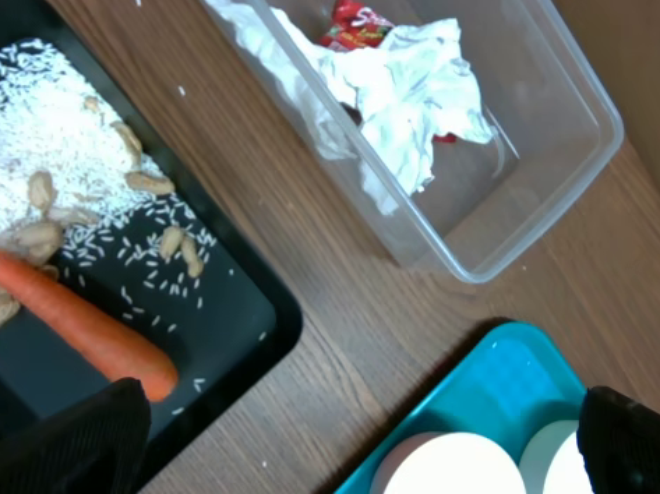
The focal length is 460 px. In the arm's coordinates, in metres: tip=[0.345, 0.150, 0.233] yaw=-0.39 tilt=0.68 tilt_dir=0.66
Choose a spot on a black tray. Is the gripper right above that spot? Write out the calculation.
Black tray: pixel (3, 383)
Going straight down, the gripper lands at: (235, 329)
Offset right in the picture ~ -0.131 m
Offset up in the picture ~ -0.030 m
Picture right, in the arm's axes = (cos(yaw), sin(yaw)) = (cos(-0.39), sin(-0.39)) = (0.925, -0.380)
Picture up, in the arm's axes = (-sin(yaw), cos(yaw)) = (0.380, 0.925)
Move = offset right * picture right + offset up * picture up = -0.131 * (0.925, -0.380) + (-0.030) * (0.380, 0.925) = (-0.133, 0.022) m
Goal = tip + move = (0.345, 0.150) + (-0.133, 0.022) = (0.212, 0.172) m
Length of the move = sqrt((-0.133)**2 + 0.022**2) = 0.135 m
Lined up (within 0.02 m)? 0.135 >= 0.02, so no
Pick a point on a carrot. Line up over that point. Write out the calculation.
Carrot: pixel (120, 353)
Going straight down, the gripper lands at: (235, 329)
Offset right in the picture ~ -0.068 m
Offset up in the picture ~ -0.012 m
Picture right, in the arm's axes = (cos(yaw), sin(yaw)) = (cos(-0.39), sin(-0.39)) = (0.925, -0.380)
Picture up, in the arm's axes = (-sin(yaw), cos(yaw)) = (0.380, 0.925)
Move = offset right * picture right + offset up * picture up = -0.068 * (0.925, -0.380) + (-0.012) * (0.380, 0.925) = (-0.067, 0.015) m
Goal = tip + move = (0.345, 0.150) + (-0.067, 0.015) = (0.278, 0.165) m
Length of the move = sqrt((-0.067)**2 + 0.015**2) = 0.069 m
Already lined up (within 0.02 m)? 0.069 >= 0.02, so no
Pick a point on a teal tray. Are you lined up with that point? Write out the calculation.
Teal tray: pixel (511, 390)
Going straight down, the gripper lands at: (235, 329)
Offset right in the picture ~ 0.232 m
Offset up in the picture ~ -0.054 m
Picture right, in the arm's axes = (cos(yaw), sin(yaw)) = (cos(-0.39), sin(-0.39)) = (0.925, -0.380)
Picture up, in the arm's axes = (-sin(yaw), cos(yaw)) = (0.380, 0.925)
Move = offset right * picture right + offset up * picture up = 0.232 * (0.925, -0.380) + (-0.054) * (0.380, 0.925) = (0.194, -0.138) m
Goal = tip + move = (0.345, 0.150) + (0.194, -0.138) = (0.539, 0.012) m
Length of the move = sqrt(0.194**2 + (-0.138)**2) = 0.238 m
Lined up (within 0.02 m)? 0.238 >= 0.02, so no
